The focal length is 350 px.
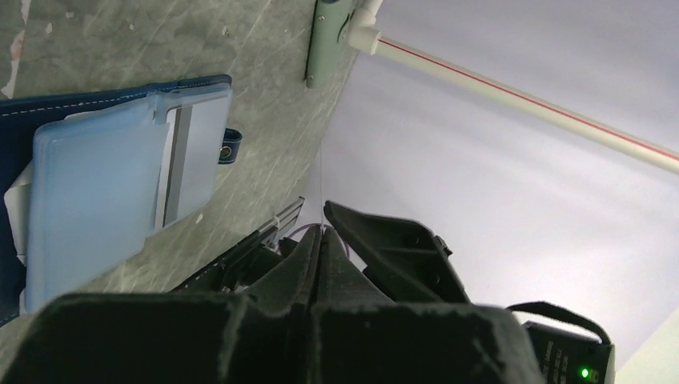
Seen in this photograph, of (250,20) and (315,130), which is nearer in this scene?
(250,20)

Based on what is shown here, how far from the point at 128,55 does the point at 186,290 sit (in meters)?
0.257

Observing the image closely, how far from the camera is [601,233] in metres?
0.688

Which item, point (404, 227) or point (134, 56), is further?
point (404, 227)

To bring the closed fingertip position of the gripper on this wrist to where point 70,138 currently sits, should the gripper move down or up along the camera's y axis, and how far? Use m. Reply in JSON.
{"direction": "up", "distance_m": 0.039}

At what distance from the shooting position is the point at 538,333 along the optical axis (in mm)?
234

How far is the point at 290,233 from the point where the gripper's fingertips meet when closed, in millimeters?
651

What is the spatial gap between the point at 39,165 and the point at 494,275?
78.0cm

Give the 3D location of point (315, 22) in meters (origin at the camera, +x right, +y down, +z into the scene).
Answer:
(-0.024, -0.176, 0.352)

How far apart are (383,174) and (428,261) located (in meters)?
0.547

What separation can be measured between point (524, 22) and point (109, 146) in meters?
0.745

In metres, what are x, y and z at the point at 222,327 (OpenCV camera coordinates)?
(-0.011, 0.013, 0.033)

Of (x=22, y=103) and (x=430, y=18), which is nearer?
(x=22, y=103)

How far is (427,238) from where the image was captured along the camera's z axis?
22.3 centimetres

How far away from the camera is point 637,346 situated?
0.714m

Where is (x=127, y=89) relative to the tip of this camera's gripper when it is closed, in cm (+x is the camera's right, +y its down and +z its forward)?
(-9.2, -6.7, 1.1)

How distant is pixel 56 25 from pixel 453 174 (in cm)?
68.9

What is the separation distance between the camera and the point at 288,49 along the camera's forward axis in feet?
1.074

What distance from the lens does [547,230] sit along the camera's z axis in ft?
2.309

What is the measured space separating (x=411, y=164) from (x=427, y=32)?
266 millimetres

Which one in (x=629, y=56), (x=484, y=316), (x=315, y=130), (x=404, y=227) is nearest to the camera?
(x=484, y=316)

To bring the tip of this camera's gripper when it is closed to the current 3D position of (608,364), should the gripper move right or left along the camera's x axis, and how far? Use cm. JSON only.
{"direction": "right", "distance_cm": 16.9}

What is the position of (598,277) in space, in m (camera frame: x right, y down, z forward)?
(0.535, 0.171, 0.704)

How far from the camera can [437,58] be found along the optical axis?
0.469 m

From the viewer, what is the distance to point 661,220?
0.666 meters

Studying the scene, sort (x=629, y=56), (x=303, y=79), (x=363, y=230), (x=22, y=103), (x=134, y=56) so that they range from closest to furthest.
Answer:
(x=22, y=103) → (x=134, y=56) → (x=363, y=230) → (x=303, y=79) → (x=629, y=56)

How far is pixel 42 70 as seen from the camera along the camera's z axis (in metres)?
0.123
